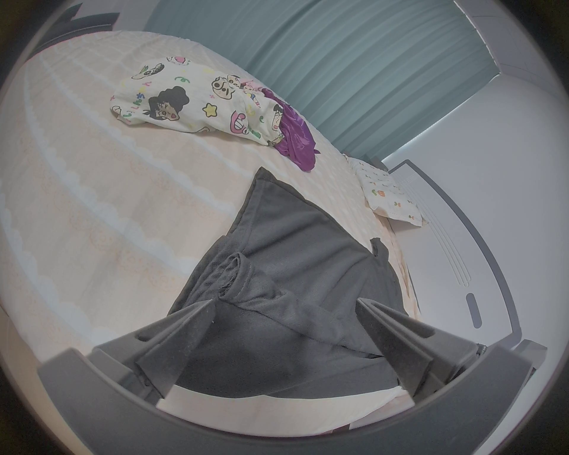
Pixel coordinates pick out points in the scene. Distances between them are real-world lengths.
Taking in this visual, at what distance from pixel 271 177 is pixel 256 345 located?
215mm

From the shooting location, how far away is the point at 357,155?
1.48m

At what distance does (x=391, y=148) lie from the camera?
1.31 metres

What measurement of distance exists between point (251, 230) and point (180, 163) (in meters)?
0.11

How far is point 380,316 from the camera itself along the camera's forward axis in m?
0.06

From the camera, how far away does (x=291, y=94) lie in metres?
1.14

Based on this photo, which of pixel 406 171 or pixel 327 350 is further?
pixel 406 171

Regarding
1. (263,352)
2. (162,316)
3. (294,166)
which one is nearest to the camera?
(162,316)

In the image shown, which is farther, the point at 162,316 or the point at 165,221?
the point at 165,221

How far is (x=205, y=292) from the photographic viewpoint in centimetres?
10.3

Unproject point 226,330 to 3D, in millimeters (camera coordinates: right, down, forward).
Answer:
(-42, 75, 96)

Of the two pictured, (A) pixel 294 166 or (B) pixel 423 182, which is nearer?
(A) pixel 294 166

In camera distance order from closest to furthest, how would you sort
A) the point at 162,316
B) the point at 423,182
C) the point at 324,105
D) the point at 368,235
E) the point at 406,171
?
the point at 162,316 → the point at 368,235 → the point at 423,182 → the point at 406,171 → the point at 324,105

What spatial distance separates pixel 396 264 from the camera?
642 millimetres

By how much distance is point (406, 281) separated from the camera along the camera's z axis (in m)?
0.61

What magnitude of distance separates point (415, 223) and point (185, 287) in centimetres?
103.4

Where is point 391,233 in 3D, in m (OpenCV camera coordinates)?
(0.667, 0.038, 0.835)

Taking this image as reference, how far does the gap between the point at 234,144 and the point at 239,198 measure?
0.12 metres

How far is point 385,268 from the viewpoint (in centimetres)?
41.7

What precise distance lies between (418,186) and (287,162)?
1.11m

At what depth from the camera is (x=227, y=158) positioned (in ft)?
0.67

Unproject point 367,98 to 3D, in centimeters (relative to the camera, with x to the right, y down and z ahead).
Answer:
(76.2, -118.1, 103.0)

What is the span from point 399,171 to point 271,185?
4.558ft
